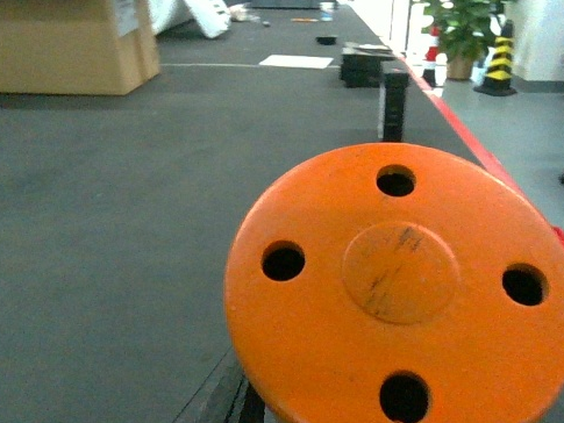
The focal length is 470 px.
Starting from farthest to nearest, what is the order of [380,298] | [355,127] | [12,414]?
[355,127] > [12,414] > [380,298]

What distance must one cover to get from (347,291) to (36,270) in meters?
0.569

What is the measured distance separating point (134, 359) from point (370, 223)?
0.408 metres

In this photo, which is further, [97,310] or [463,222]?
[97,310]

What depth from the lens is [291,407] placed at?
63 millimetres

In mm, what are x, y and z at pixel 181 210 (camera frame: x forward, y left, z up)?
(674, 141, 0)

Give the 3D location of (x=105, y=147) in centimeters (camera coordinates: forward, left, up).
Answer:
(90.2, 33.0, 12.0)

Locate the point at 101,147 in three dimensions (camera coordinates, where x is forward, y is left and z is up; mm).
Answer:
(902, 336, 120)

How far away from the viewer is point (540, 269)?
0.063 meters

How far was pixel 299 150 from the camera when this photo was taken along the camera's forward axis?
87.5cm

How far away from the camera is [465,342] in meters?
0.061

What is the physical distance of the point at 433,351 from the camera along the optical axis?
61 millimetres

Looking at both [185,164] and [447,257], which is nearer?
[447,257]

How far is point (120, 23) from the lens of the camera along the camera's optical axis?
1152 millimetres

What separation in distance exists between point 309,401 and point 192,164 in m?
0.786

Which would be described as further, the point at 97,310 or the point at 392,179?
the point at 97,310

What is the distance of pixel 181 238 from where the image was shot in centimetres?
60.3

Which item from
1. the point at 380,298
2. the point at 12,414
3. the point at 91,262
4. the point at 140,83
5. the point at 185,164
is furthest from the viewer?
the point at 140,83

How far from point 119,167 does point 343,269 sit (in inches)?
31.65

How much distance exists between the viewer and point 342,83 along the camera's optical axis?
1289 millimetres

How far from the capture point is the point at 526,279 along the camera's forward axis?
65 millimetres
